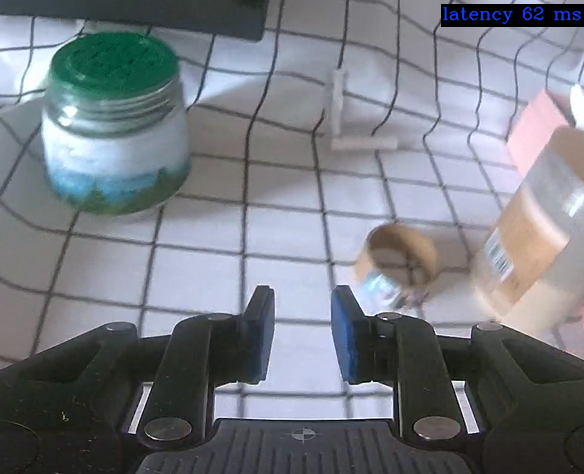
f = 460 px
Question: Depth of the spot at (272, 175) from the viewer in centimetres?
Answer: ~28.2 centimetres

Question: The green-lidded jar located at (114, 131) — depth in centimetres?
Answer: ~18.8 centimetres

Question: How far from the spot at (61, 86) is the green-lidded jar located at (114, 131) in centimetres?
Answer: ~3.4 centimetres

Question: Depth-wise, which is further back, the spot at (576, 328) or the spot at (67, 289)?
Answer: the spot at (576, 328)

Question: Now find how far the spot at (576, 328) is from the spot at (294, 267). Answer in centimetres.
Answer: ~18.6 centimetres

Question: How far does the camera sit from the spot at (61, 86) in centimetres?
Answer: ~17.9 centimetres

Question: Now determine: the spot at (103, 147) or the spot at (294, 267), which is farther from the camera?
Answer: the spot at (294, 267)

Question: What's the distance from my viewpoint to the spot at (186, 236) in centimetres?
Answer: ~23.7 centimetres

